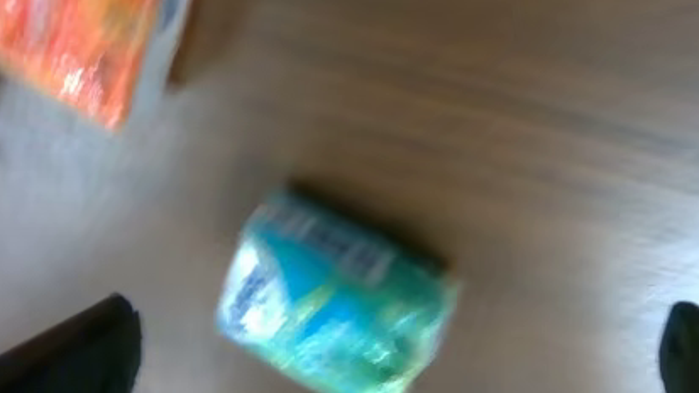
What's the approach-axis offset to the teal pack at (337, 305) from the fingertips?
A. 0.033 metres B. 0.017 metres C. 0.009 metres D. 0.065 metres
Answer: D
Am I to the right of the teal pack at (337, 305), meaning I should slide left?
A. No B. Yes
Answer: B
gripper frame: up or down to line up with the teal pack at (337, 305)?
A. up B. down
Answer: B
